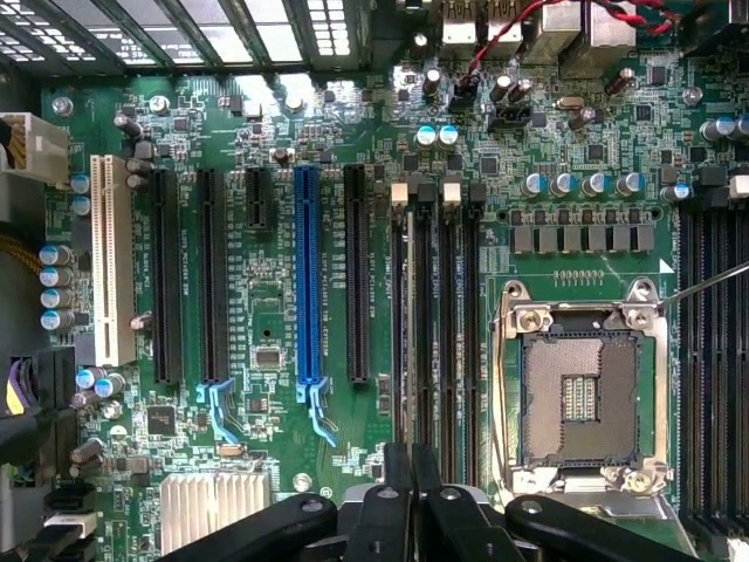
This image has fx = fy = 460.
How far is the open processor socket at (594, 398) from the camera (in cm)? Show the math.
Real size ≈ 7.6 cm
Edge pixels: (493, 398), (667, 398)
Size in pixels = 667 - 493 = 174 px
Depth = focal length · real size / size in pixels = 460 · 7.6 / 174 = 20.1 cm
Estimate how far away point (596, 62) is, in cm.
18.2
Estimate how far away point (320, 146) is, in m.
0.198
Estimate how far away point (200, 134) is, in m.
0.198
